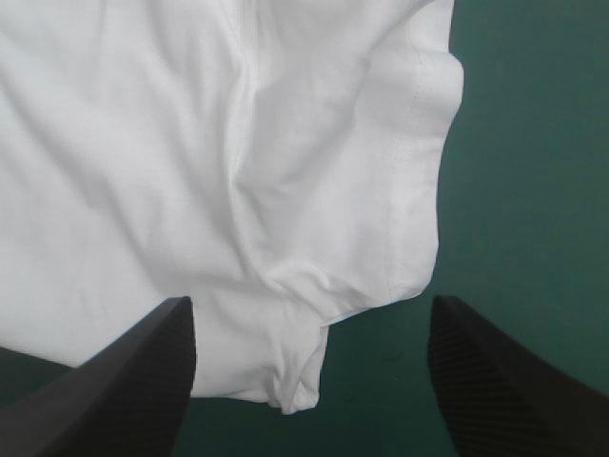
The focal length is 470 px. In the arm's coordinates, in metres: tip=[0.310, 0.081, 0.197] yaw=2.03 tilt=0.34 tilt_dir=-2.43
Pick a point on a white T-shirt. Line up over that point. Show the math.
White T-shirt: at (233, 154)
Spot straight below the gripper: (325, 264)
Error right in the image ≈ -0.043 m
Error up in the image ≈ 0.053 m
Image right, in the arm's axes = (cos(yaw), sin(yaw)) = (cos(2.03), sin(2.03)) = (-0.443, 0.896)
Image up, in the arm's axes = (-sin(yaw), cos(yaw)) = (-0.896, -0.443)
Move = error right × image right + error up × image up = -0.043 × (-0.443, 0.896) + 0.053 × (-0.896, -0.443) = (-0.028, -0.062) m
Target = tip + move = (0.310, 0.081) + (-0.028, -0.062) = (0.282, 0.019) m
Distance to move = √((-0.028)² + (-0.062)²) = 0.068 m
Lined up to begin with (within 0.02 m)? 0.068 ≥ 0.02, so no
